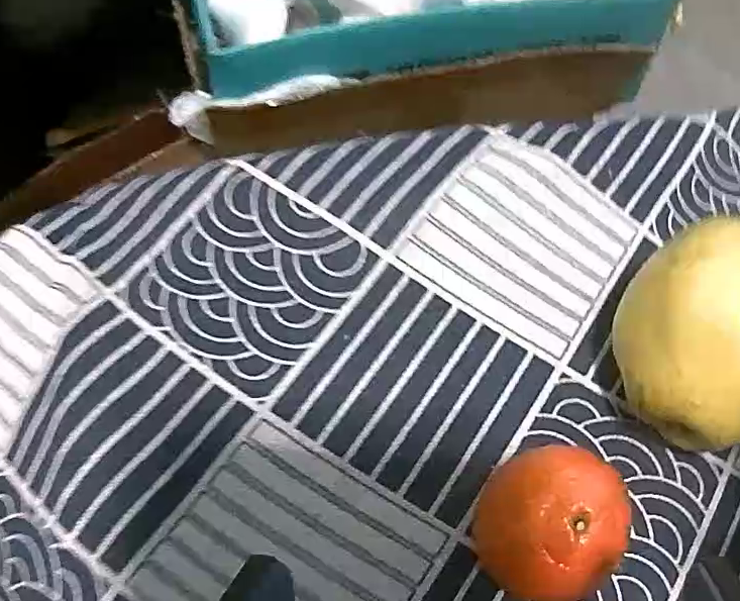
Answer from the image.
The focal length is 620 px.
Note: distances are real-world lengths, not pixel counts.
Can you estimate how far pixel (393, 520) is from pixel (36, 332)? Answer: 14.5 cm
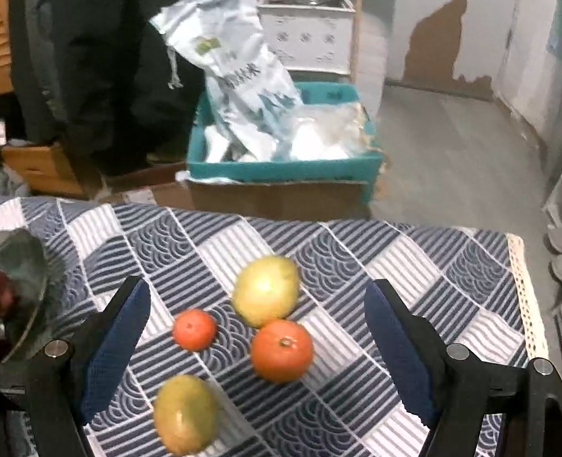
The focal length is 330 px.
Can you estimate how far pixel (320, 377) is from pixel (128, 330)? Answer: 27.8 cm
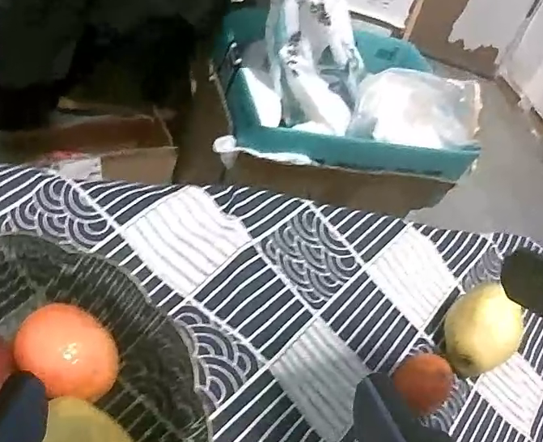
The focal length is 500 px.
Can you estimate how far pixel (532, 19) is from pixel (14, 295)? Answer: 204.3 cm
